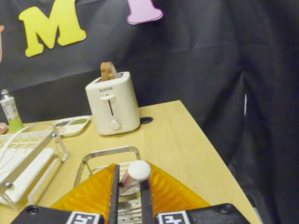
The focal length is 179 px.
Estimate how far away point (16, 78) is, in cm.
81.1
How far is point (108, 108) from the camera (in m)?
0.461
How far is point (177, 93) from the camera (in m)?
0.801
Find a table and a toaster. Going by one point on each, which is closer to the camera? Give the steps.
Table: pixel (182, 151), depth: about 32.6 cm
Toaster: pixel (112, 104), depth: about 45.9 cm
Compare the depths: 32.6 < 45.9
Answer: table
